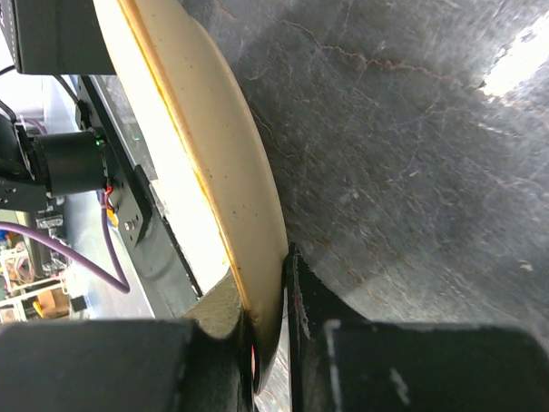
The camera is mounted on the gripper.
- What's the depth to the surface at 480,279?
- 11.6 centimeters or so.
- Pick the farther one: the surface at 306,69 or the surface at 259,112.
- The surface at 259,112, I'd say.
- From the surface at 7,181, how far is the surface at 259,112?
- They're about 24.0 centimeters apart.
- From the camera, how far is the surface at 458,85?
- It's roughly 10.9 centimeters from the lens.
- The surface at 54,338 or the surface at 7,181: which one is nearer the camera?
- The surface at 54,338 is nearer.
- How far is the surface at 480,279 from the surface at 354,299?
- My estimate is 5.8 centimeters.
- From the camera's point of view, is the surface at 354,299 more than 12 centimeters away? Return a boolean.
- true
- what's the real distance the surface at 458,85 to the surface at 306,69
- It comes to 6.7 centimeters.
